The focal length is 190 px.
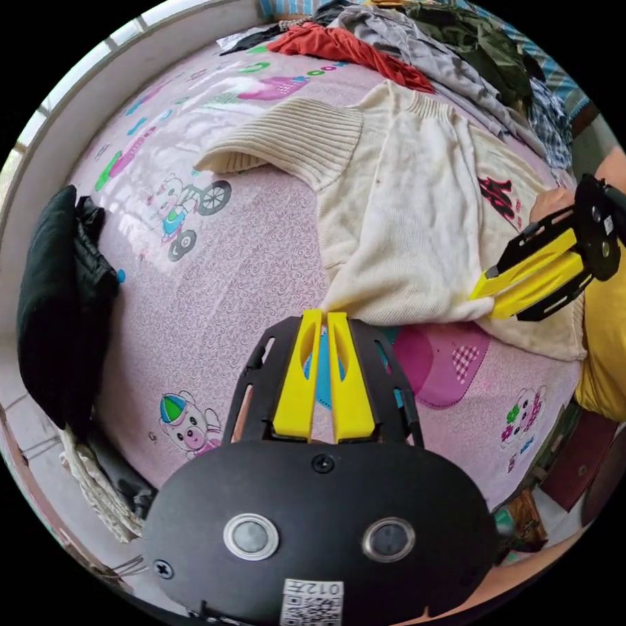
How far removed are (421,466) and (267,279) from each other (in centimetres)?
20.4

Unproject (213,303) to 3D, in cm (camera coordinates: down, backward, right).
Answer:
(-1.2, -21.4, -11.8)

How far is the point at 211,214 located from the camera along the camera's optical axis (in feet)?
0.725

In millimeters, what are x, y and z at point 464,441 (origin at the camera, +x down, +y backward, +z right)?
(170, -175, 201)

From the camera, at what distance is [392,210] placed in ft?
0.595

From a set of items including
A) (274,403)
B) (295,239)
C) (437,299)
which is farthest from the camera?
(295,239)

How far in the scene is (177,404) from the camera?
21.5 cm

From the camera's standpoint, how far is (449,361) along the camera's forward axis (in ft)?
0.604

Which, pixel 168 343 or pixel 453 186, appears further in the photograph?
pixel 168 343

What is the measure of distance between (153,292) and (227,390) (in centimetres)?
17.8

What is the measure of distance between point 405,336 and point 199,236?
279 mm

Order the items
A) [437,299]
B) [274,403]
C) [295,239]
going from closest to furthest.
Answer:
[274,403] → [437,299] → [295,239]

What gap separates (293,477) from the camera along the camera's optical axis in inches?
1.67

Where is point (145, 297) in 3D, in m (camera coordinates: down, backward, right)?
(-0.024, -0.227, -0.251)

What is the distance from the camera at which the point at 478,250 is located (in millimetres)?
168

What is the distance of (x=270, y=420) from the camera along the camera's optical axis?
63 mm

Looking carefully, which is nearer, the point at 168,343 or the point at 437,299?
the point at 437,299

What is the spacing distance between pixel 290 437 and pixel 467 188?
0.993 ft

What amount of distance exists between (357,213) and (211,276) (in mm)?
187

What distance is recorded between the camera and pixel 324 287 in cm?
20.2

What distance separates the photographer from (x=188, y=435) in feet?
0.696

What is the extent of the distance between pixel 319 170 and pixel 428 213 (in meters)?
0.140
